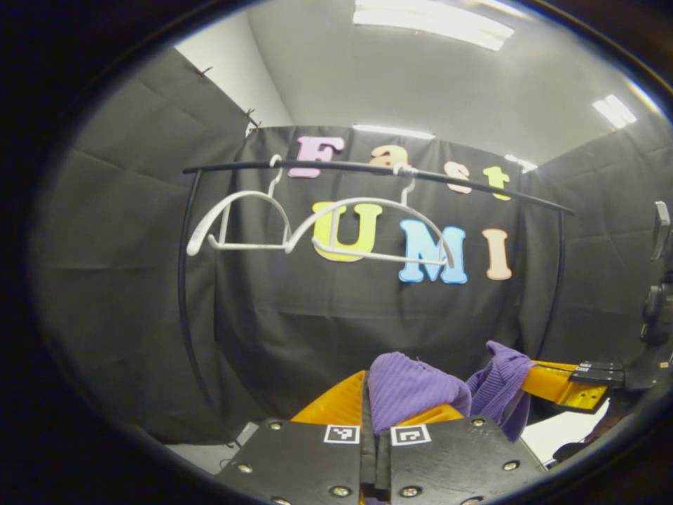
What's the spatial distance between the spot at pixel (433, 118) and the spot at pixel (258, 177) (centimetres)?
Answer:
approx 220.5 cm
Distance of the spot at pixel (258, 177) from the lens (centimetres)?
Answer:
I'd say 115.0 cm.
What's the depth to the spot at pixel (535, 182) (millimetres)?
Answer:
I'd say 802 mm.
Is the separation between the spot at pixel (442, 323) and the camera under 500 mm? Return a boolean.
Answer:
false
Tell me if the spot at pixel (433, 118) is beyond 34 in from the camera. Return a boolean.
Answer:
true
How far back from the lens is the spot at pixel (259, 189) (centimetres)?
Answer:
It's about 113.2 cm away.
